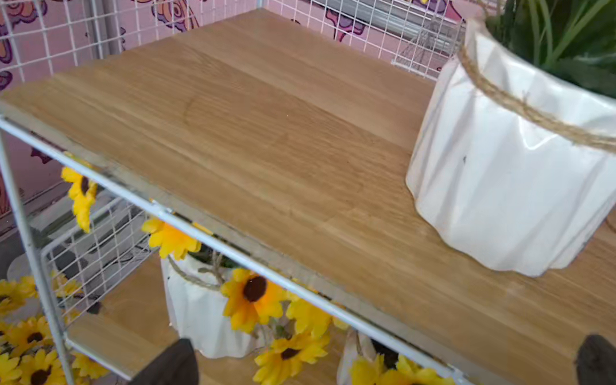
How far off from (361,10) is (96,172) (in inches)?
15.81

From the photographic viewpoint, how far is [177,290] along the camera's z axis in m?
0.269

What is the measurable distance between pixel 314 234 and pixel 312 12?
44.5 cm

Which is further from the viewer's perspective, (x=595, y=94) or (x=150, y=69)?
(x=150, y=69)

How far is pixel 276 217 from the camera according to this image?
0.166 meters

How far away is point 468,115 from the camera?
0.133 m

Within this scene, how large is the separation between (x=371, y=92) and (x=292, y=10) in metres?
0.348

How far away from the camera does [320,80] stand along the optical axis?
0.250 metres

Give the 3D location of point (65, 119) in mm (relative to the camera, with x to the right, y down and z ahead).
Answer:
(-103, -32, 192)

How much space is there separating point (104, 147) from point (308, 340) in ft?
0.404

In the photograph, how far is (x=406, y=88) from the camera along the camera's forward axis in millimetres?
262

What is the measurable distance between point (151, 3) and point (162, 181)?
0.587m

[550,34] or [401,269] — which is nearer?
[550,34]

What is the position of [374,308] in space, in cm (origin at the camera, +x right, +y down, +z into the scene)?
(2.5, 3.8, 14.3)

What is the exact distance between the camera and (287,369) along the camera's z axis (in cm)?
20.7

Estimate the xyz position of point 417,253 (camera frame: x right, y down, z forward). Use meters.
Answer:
(0.046, 0.023, 0.159)

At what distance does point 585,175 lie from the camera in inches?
4.68

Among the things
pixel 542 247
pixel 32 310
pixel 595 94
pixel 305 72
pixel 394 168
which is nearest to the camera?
pixel 595 94

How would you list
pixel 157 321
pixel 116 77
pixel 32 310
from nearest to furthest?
pixel 116 77, pixel 157 321, pixel 32 310

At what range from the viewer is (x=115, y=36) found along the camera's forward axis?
709 mm

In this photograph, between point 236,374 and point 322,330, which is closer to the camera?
point 322,330

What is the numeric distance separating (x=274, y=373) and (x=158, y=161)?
0.106m

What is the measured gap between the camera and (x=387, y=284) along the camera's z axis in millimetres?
148
